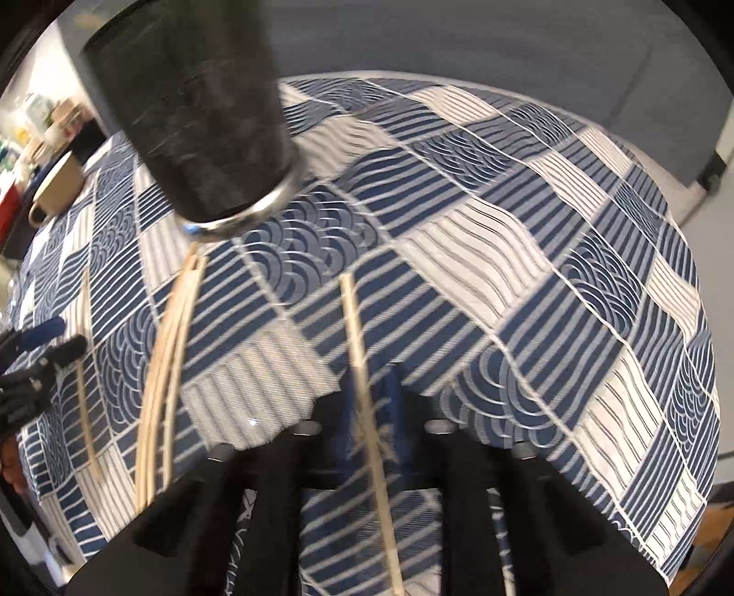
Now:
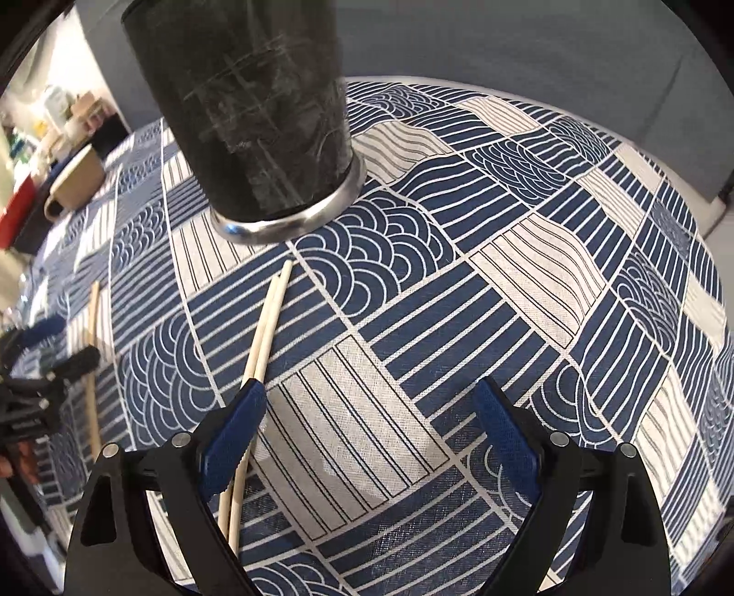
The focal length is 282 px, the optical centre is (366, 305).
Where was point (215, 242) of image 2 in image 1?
[176, 241]
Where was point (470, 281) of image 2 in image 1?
[395, 267]
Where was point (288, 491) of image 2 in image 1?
hidden
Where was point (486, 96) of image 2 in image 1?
[444, 86]
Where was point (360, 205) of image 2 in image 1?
[299, 200]
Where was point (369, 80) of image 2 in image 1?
[328, 76]
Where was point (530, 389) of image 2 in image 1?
[450, 370]
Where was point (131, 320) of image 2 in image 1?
[107, 315]
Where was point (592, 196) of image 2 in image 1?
[544, 179]
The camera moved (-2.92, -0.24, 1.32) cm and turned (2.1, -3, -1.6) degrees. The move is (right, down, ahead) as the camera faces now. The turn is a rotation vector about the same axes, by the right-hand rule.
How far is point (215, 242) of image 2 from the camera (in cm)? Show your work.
In image 1: (176, 241)
Lens distortion: too large to triangulate
Depth by eye ≈ 16.5 cm
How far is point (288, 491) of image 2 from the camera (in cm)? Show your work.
In image 1: hidden, so can't triangulate
Depth by eye ≈ 10.0 cm
